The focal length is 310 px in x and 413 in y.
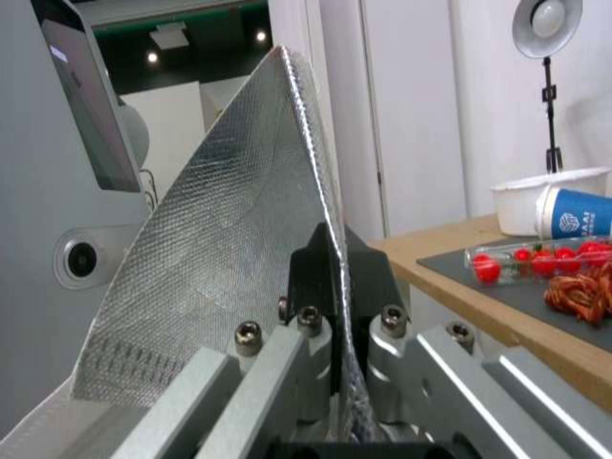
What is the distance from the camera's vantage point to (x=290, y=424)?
77 millimetres

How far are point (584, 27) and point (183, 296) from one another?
115.8 cm

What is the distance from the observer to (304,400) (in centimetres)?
8.5

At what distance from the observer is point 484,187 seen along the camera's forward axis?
131.9cm

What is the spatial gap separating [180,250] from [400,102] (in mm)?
1375

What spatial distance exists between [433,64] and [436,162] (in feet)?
1.068

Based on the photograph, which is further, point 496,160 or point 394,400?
point 496,160

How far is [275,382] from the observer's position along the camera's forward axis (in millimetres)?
70

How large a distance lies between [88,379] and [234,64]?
5326 mm

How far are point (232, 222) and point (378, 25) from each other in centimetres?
139.6

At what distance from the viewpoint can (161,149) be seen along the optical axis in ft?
10.115

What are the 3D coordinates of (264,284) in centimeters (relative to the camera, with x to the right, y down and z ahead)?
(-2.4, 2.2, 17.3)

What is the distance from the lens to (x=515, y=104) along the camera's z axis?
1102 mm

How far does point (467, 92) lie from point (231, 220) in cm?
146.3

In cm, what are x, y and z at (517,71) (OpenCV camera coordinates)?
(73.2, -42.0, 107.1)

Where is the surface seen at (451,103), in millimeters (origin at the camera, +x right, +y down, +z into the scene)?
(645, -431, 1386)

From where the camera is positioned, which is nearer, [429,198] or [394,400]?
[394,400]

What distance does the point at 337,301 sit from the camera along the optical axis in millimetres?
99

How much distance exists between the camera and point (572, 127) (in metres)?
0.906

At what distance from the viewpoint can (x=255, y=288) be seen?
0.172m

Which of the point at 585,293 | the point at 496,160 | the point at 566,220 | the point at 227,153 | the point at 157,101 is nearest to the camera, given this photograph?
the point at 227,153

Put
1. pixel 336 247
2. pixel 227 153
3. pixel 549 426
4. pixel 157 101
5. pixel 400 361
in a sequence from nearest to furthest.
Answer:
pixel 549 426, pixel 400 361, pixel 336 247, pixel 227 153, pixel 157 101
